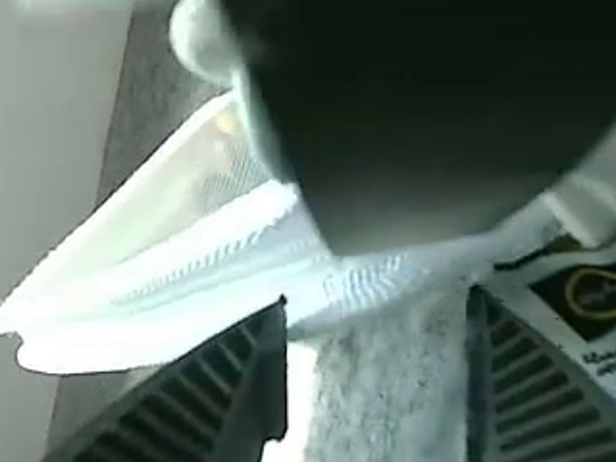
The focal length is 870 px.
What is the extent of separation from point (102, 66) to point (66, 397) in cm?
19.4

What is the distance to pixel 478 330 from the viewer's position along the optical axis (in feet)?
0.396

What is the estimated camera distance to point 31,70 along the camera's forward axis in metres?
0.498

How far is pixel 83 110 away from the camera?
0.511 metres

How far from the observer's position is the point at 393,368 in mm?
238

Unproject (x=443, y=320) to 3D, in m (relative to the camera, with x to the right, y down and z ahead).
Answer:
(0.035, 0.023, 0.225)

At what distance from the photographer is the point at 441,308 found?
0.744ft

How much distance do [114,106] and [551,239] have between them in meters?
0.423

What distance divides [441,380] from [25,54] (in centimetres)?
36.5

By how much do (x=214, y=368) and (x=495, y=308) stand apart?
4.1 centimetres

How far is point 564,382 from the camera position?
0.106 m

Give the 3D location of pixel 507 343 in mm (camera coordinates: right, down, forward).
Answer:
(26, 15, 116)

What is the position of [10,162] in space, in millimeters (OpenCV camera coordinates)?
(-166, -38, 487)

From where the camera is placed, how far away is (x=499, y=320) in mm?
122

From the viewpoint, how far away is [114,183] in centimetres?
48.3

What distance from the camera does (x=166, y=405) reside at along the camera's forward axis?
107 millimetres
